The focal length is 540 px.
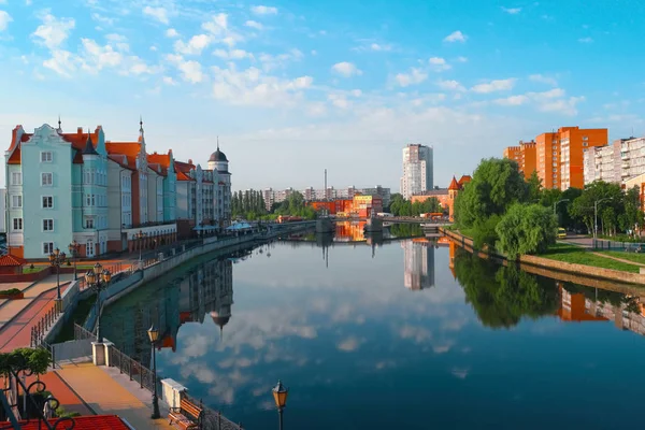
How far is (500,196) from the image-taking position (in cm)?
5906

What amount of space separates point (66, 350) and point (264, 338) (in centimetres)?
893

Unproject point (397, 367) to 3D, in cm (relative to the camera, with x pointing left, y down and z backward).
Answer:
(-270, 549, -1958)

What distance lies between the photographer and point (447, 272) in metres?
45.6

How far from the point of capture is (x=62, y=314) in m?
22.6

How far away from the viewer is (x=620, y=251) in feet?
148

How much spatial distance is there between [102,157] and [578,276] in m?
37.8

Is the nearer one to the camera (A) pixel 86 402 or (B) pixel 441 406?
(A) pixel 86 402

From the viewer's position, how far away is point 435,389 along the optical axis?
17.3 meters

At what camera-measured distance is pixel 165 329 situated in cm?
2609

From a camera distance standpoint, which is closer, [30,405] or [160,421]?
[30,405]

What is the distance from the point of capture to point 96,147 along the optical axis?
43.3 meters

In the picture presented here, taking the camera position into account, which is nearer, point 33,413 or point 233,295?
point 33,413

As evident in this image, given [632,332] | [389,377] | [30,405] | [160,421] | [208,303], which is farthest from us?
[208,303]

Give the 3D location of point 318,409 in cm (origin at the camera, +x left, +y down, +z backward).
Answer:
(11, 570, -1595)

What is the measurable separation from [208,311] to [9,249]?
20313mm

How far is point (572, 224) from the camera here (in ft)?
239

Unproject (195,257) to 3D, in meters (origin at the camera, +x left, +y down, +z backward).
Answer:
(13.04, 4.35, -55.56)

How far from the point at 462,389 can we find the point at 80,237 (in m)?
33.4

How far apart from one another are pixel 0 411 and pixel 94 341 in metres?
7.34

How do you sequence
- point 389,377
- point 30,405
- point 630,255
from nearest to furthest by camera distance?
point 30,405 → point 389,377 → point 630,255

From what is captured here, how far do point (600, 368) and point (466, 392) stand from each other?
5849 mm

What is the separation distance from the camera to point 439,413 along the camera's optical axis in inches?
612
